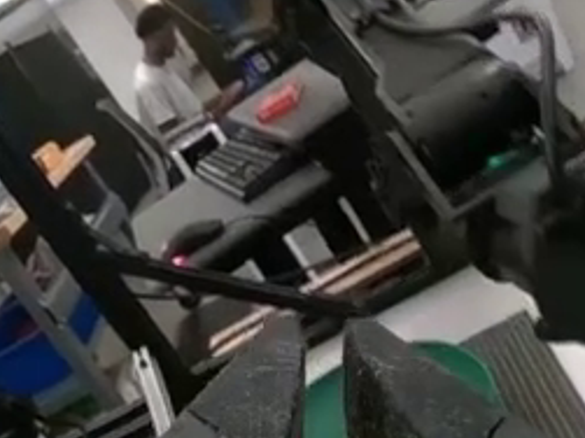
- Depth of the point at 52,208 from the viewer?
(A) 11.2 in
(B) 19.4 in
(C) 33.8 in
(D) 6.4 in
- C
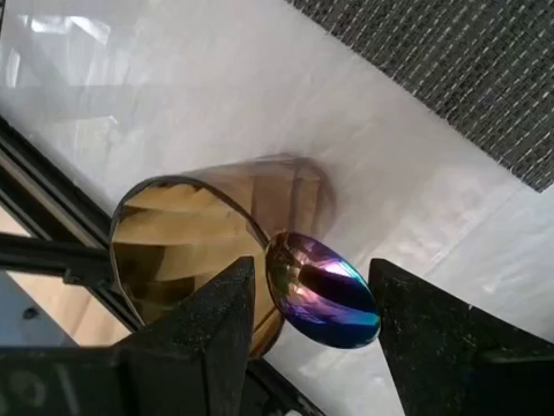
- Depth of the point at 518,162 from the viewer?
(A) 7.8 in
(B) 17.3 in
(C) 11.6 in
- A
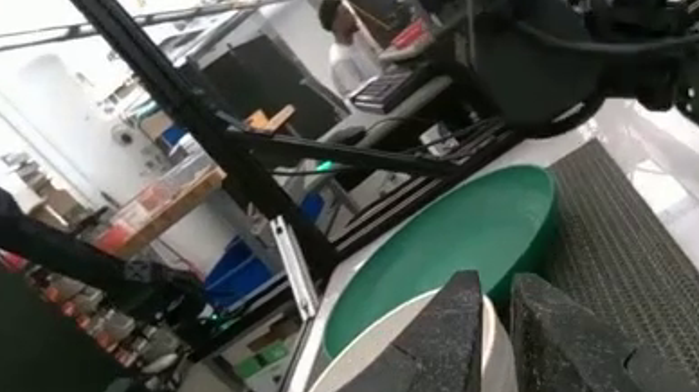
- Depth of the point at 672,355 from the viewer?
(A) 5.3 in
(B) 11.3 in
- B
